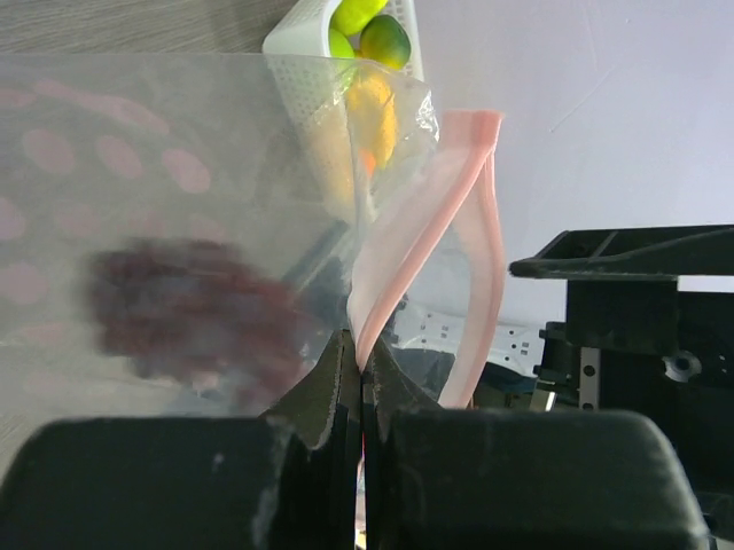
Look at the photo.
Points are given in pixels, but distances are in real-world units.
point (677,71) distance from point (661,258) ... 561 mm.
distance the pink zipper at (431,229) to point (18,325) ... 346 mm.
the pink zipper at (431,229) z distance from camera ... 114 mm.
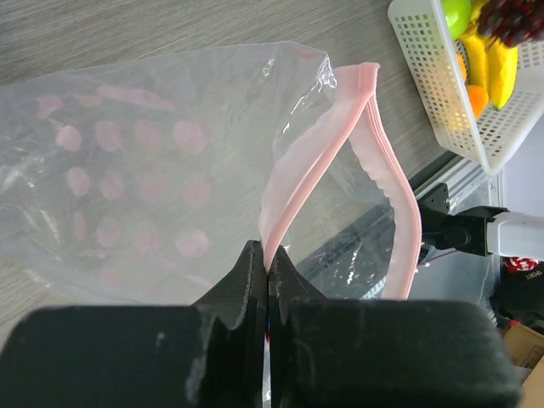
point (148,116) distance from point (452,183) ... 586 mm.
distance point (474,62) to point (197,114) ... 499 mm.
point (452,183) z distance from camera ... 664 mm.
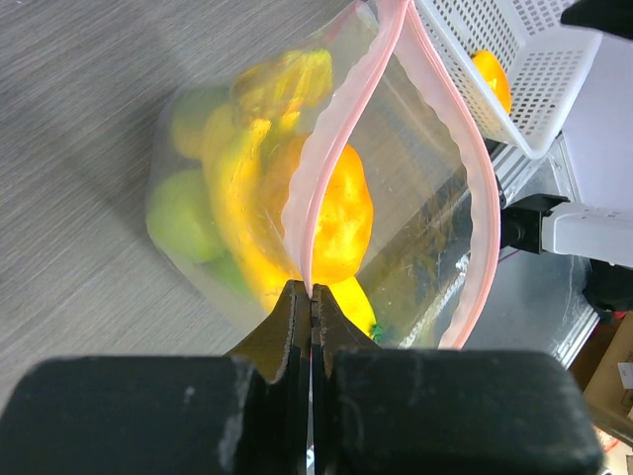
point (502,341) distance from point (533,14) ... 578 mm.
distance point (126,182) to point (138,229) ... 47 mm.
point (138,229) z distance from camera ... 388 mm.
